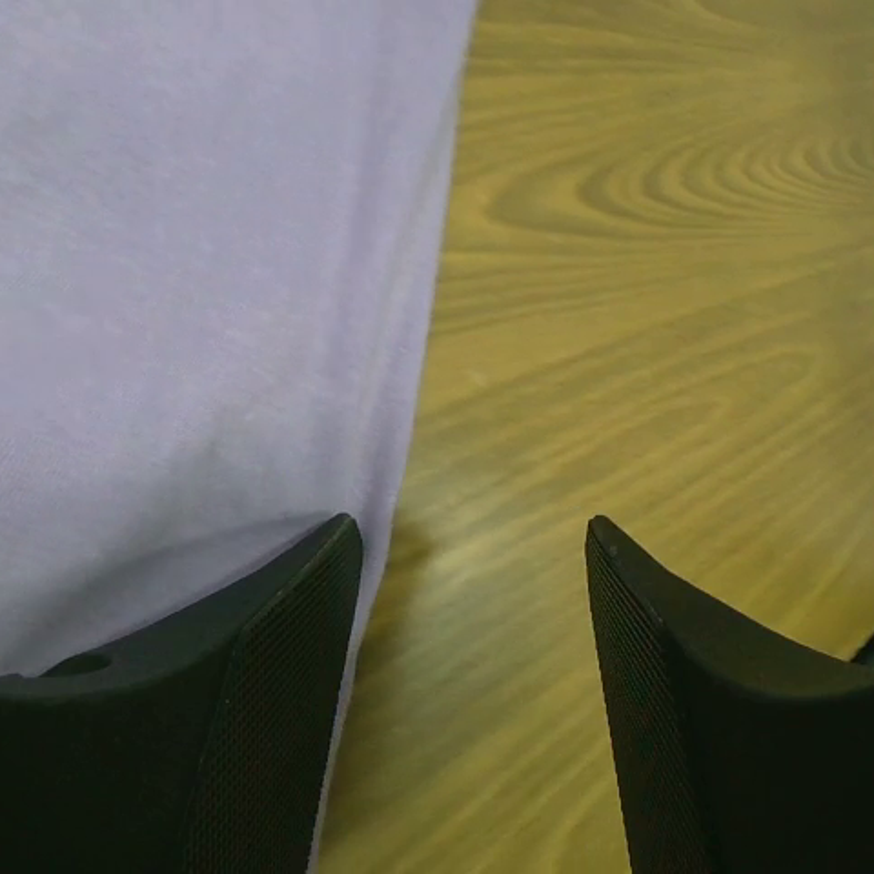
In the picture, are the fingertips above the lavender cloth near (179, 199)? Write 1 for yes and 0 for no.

0

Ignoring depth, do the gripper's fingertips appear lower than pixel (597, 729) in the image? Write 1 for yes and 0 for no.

0

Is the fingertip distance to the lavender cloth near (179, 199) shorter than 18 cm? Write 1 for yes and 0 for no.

1

